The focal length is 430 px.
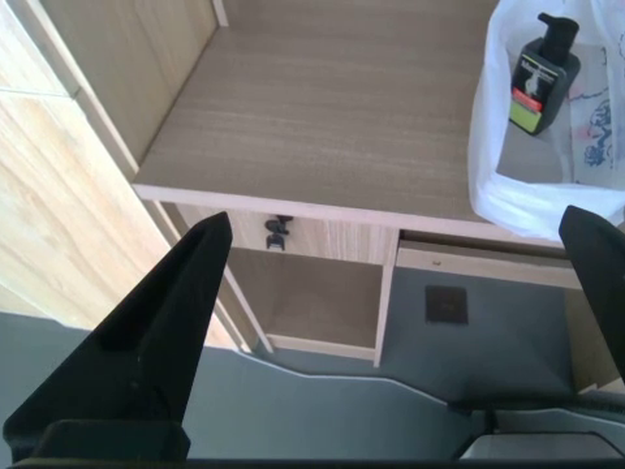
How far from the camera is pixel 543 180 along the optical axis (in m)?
0.46

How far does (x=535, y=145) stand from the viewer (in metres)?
0.49

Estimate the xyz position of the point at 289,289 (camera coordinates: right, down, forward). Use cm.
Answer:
(-5.0, 13.3, 102.5)

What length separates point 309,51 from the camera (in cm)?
61.6

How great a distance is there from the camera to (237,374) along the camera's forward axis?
3.512ft

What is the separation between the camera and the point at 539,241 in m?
0.42

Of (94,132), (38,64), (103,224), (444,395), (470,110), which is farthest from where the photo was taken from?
(444,395)

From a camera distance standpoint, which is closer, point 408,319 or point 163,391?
point 163,391

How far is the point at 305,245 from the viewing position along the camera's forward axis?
1.834ft

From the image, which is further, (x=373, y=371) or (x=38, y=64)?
(x=373, y=371)

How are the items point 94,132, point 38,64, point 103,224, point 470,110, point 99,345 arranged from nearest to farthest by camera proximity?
point 99,345
point 38,64
point 94,132
point 470,110
point 103,224

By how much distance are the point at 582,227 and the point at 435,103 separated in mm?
466

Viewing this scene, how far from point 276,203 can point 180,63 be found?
0.25m

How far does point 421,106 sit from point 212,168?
0.886 feet

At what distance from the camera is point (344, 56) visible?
1.990ft

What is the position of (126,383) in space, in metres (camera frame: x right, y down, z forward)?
(-0.033, 0.027, 0.080)

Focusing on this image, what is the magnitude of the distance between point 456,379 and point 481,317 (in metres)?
0.18

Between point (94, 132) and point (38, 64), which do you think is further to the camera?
point (94, 132)

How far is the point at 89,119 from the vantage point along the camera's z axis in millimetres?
440

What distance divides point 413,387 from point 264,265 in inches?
18.40

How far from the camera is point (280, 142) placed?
20.30 inches

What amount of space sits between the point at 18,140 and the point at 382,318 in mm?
578

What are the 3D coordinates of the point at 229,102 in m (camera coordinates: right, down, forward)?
(-0.103, -0.168, 0.561)
